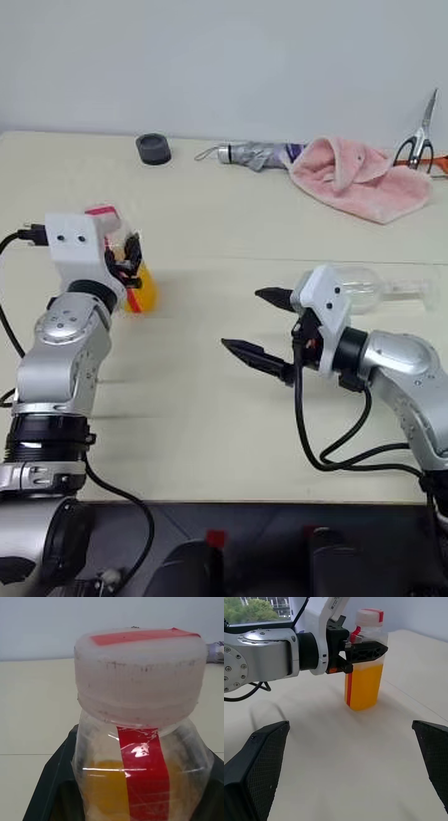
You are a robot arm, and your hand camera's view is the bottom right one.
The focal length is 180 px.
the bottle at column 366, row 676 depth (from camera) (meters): 0.305
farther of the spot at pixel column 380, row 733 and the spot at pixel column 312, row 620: spot at pixel column 380, row 733
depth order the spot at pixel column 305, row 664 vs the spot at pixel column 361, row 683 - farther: spot at pixel column 361, row 683
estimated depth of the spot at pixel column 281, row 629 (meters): 0.234
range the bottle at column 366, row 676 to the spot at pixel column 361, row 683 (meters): 0.015
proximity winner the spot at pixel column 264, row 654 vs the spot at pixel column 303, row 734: spot at pixel column 264, row 654
